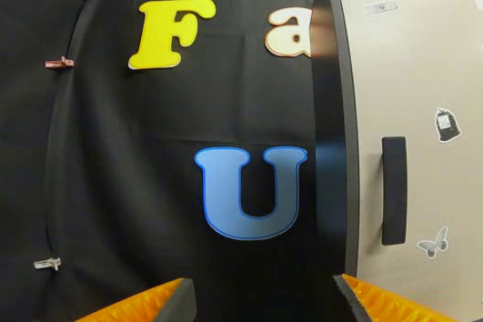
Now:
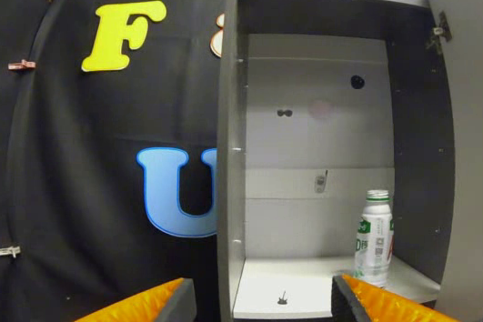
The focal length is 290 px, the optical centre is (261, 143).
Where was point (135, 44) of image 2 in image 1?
[185, 41]
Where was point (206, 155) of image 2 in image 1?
[268, 154]
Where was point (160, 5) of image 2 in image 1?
[209, 2]
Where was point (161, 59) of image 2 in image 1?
[213, 57]
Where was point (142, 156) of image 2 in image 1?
[200, 157]
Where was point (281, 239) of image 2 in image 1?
hidden
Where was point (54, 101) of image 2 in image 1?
[97, 101]
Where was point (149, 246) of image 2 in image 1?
[209, 251]
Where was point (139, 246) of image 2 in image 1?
[197, 252]
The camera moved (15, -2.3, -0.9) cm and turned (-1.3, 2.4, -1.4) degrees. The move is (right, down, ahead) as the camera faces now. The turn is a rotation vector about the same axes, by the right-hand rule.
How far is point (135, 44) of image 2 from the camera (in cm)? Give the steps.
Match in image 1: (185, 41)
Lens distortion: too large to triangulate
Depth ~ 87.3 cm
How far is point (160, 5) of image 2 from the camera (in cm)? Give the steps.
Match in image 1: (209, 2)
Lens distortion: too large to triangulate
Depth ~ 91.0 cm
